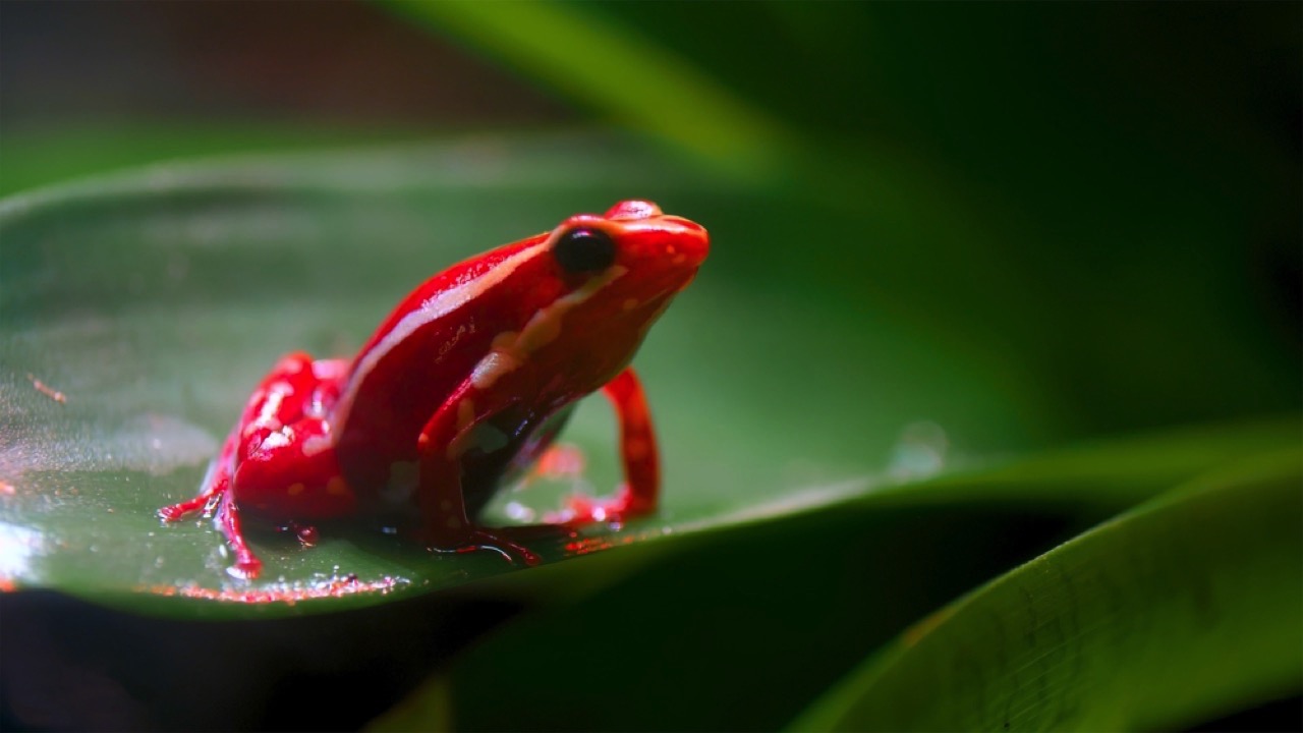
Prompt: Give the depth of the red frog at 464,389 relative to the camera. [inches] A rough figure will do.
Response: about 2 in

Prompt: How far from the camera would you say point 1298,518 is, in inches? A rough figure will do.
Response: about 2 in

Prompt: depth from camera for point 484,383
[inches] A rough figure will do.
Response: about 2 in

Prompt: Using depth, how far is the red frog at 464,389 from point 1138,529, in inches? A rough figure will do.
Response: about 1 in

